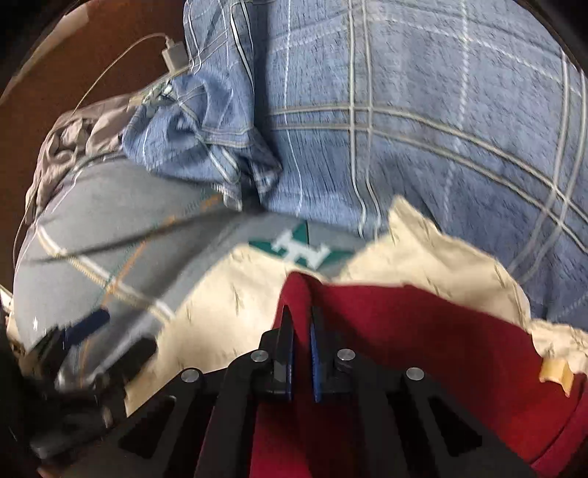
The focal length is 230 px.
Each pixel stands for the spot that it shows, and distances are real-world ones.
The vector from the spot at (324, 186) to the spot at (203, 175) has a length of 142 millimeters.
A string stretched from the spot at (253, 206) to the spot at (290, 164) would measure 67 millimeters.
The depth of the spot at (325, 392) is 63 millimeters.
